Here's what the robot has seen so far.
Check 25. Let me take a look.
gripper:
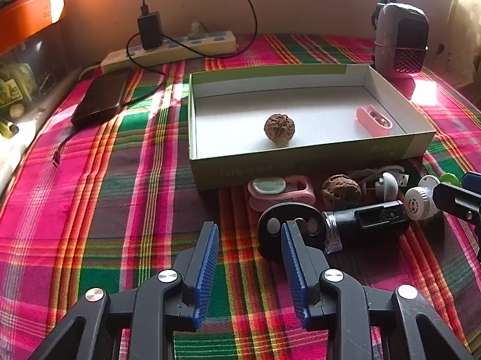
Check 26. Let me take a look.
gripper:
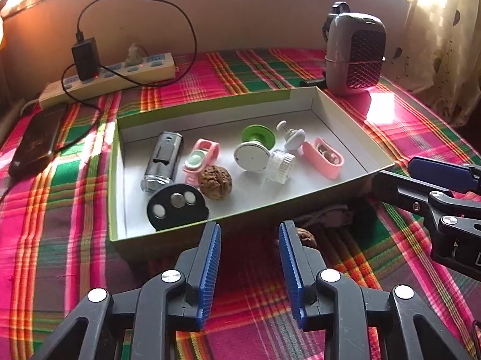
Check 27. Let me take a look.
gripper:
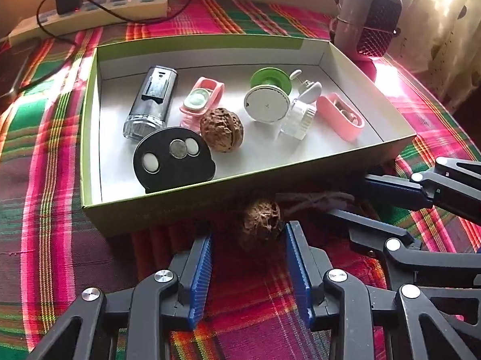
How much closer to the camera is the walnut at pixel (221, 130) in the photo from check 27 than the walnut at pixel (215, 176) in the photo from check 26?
0.049m.
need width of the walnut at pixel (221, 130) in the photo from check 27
0.026m.
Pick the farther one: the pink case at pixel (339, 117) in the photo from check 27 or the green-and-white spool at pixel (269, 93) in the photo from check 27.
The pink case.
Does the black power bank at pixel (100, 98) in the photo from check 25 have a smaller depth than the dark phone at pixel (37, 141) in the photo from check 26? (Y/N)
N.
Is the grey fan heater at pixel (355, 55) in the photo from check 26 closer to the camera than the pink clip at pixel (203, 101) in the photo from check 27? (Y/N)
N.
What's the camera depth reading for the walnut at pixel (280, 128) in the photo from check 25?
0.218m.
